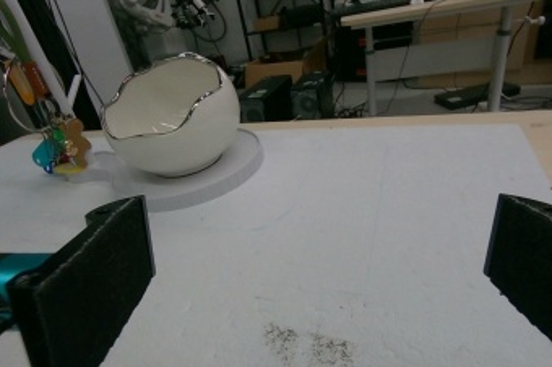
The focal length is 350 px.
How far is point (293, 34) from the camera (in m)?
3.037
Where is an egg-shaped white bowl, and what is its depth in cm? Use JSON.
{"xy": [172, 111], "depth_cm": 39.7}
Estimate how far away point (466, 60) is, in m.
1.655
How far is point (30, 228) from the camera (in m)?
0.349
